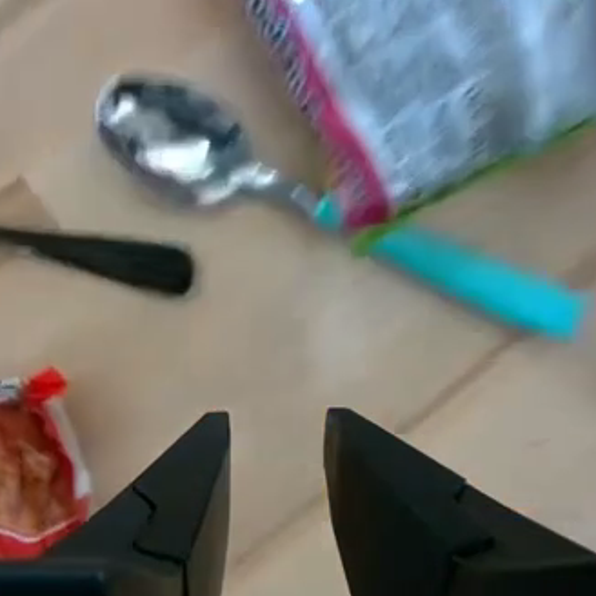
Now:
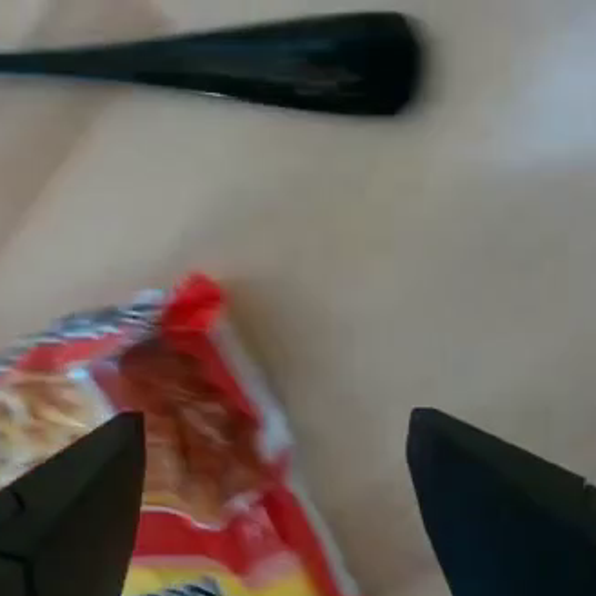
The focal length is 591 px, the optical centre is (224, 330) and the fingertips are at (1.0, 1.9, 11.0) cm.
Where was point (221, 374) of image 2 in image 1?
[57, 435]
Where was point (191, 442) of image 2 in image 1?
[27, 481]
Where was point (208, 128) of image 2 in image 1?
[69, 285]
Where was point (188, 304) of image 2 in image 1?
[43, 384]
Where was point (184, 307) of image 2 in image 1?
[41, 387]
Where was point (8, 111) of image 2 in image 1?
out of view
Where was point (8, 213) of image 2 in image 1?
out of view
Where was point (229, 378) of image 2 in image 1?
[60, 440]
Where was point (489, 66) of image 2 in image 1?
[228, 282]
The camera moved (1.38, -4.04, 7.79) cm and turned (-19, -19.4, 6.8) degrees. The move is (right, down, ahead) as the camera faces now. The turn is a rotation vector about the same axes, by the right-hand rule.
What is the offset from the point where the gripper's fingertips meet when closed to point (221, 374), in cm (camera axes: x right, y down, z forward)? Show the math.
In image 1: (57, 435)
Lens distortion: small
Without the rotation = (57, 435) rotated by (19, 19.4, -6.8) degrees = (264, 242)
Parallax in y = 242 − 374 = -132 px
Pixels from centre = 242 − 330 = -88 px
Depth = (focal length × move down − pixels from centre × move ahead) / parallax = (591 × (-4.04) − (-88) × 7.79) / (-132) = (-2387.64 − (-685.52)) / (-132) = -1702.12 / (-132) = 12.9 cm
Right of the camera = (x − centre x) × depth / focal length = (221 − 224) × 12.9 / 591 = -0.1 cm
Down from the camera = (y − centre y) × depth / focal length = (374 − 330) × 12.9 / 591 = 1.0 cm
Offset = (right, down, depth) − fingertips = (-0.1, 1.0, 12.9) − (1.0, 1.9, 11.0) = (-1.1, -0.9, 1.9) cm
If I closed now, would that point be between the fingertips? no
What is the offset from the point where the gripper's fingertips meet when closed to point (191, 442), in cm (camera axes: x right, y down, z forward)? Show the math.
In image 1: (27, 481)
Lens distortion: small
Without the rotation = (27, 481) rotated by (19, 19.4, -6.8) degrees = (244, 287)
Parallax in y = 287 − 442 = -155 px
Pixels from centre = 287 − 330 = -43 px
Depth = (focal length × move down − pixels from centre × move ahead) / parallax = (591 × (-4.04) − (-43) × 7.79) / (-155) = (-2387.64 − (-334.97)) / (-155) = -2052.67 / (-155) = 13.2 cm
Right of the camera = (x − centre x) × depth / focal length = (191 − 224) × 13.2 / 591 = -0.7 cm
Down from the camera = (y − centre y) × depth / focal length = (442 − 330) × 13.2 / 591 = 2.5 cm
Offset = (right, down, depth) − fingertips = (-0.7, 2.5, 13.2) − (1.0, 1.9, 11.0) = (-1.7, 0.6, 2.2) cm
If I closed now, would that point be between the fingertips? no
